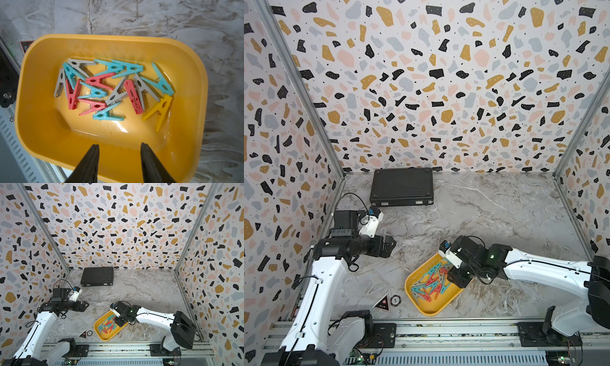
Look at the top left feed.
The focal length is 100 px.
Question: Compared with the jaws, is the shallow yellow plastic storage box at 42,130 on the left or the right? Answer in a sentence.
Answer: It's left for the shallow yellow plastic storage box at 42,130.

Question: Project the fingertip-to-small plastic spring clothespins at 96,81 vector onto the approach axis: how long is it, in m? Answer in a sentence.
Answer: That'd be 0.108m.

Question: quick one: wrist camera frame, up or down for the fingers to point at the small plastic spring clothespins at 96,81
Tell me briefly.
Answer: Up, in its own frame.

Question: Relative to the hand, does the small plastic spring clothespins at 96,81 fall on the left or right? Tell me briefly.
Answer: Left for the small plastic spring clothespins at 96,81.

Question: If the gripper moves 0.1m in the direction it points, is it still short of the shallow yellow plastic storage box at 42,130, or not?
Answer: no

